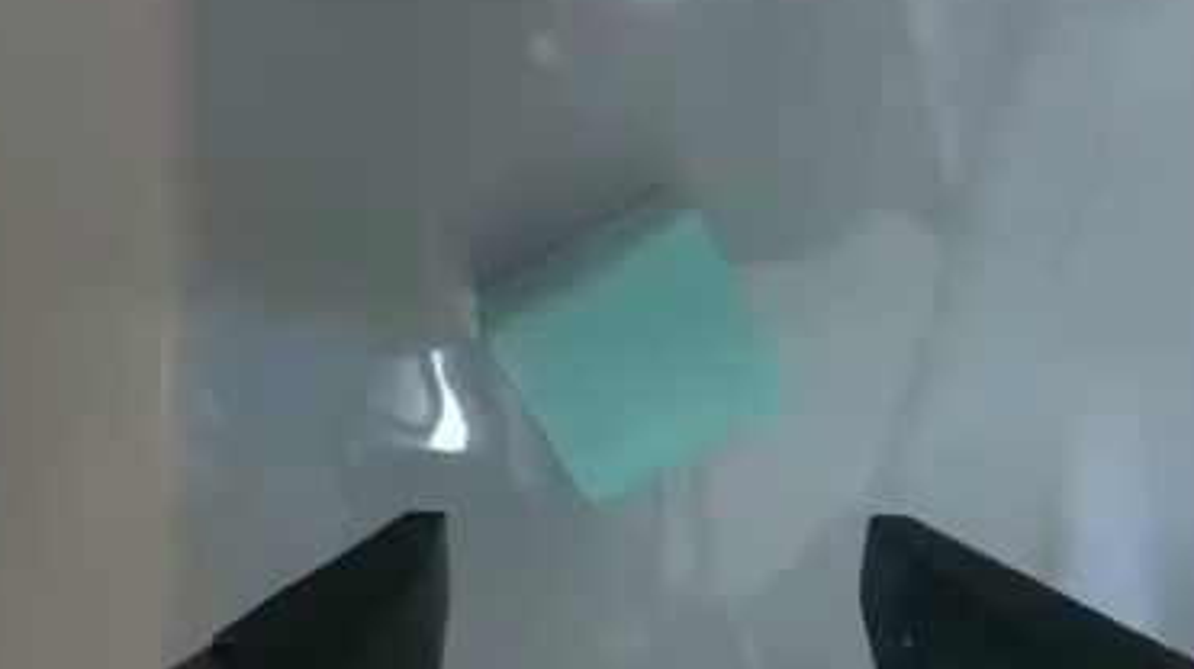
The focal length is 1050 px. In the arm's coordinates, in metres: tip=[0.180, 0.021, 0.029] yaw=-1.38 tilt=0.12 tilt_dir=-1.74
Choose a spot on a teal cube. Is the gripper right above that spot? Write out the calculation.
Teal cube: at (635, 345)
Spot straight below the gripper: (638, 461)
Gap right in the image: about 0.000 m
Gap up in the image: about 0.015 m
Image right, in the arm's axes = (cos(yaw), sin(yaw)) = (cos(-1.38), sin(-1.38)) = (0.190, -0.982)
Image up, in the arm's axes = (-sin(yaw), cos(yaw)) = (0.982, 0.190)
Move = gap right * image right + gap up * image up = 0.000 * (0.190, -0.982) + 0.015 * (0.982, 0.190) = (0.015, 0.003) m
Target = tip + move = (0.180, 0.021) + (0.015, 0.003) = (0.195, 0.024) m
Length of the move = sqrt(0.015^2 + 0.003^2) = 0.015 m
Lined up (within 0.02 m)? 0.015 < 0.02, so yes
